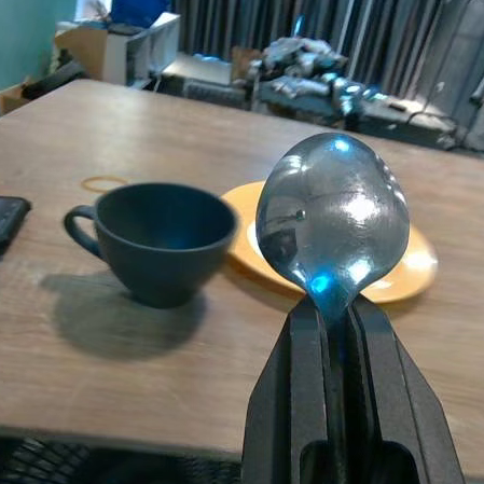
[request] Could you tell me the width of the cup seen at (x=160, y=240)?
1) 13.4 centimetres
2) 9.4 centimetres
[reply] 2
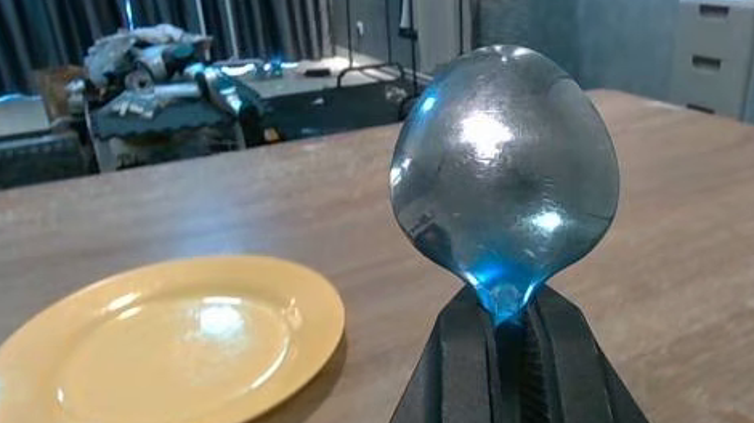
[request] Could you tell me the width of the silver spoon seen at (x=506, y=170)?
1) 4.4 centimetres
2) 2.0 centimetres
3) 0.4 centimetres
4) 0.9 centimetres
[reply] 1
